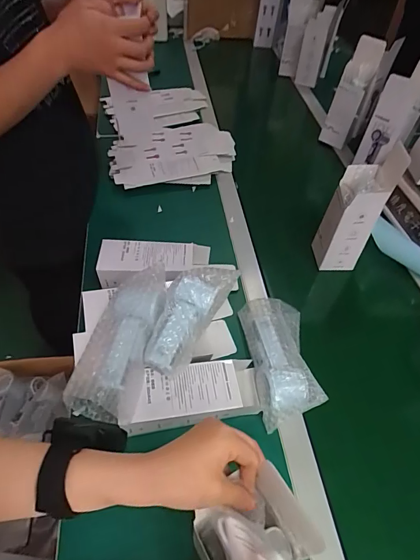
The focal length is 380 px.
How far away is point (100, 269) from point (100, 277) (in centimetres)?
1.8

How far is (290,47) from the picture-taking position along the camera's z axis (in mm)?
1236

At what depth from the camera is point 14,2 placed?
1.889ft

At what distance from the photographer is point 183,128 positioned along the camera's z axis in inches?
39.68

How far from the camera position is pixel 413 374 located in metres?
0.803

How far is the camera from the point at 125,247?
660 millimetres

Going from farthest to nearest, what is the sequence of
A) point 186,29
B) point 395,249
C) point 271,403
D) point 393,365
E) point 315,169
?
point 186,29
point 315,169
point 393,365
point 395,249
point 271,403

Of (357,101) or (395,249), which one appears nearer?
(395,249)

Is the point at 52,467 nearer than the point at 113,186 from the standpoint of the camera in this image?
Yes

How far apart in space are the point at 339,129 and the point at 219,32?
2.567 ft

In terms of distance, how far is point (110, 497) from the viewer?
30.2 centimetres

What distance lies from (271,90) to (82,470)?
139.6 cm

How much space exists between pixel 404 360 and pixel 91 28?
2.835 ft

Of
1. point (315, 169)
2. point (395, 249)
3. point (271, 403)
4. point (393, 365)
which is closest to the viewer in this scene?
point (271, 403)

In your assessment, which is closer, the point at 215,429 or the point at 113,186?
the point at 215,429

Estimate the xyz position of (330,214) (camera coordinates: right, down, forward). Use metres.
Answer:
(0.225, -0.123, 0.709)

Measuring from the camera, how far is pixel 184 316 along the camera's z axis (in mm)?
505

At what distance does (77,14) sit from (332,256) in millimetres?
566

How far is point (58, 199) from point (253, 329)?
0.427 meters

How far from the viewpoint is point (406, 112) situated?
0.840 metres

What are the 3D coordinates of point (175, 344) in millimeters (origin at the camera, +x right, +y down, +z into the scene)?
(-45, 83, 489)

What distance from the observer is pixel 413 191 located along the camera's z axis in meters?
0.759

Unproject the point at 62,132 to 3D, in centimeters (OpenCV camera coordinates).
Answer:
(-21.3, -21.3, 54.3)
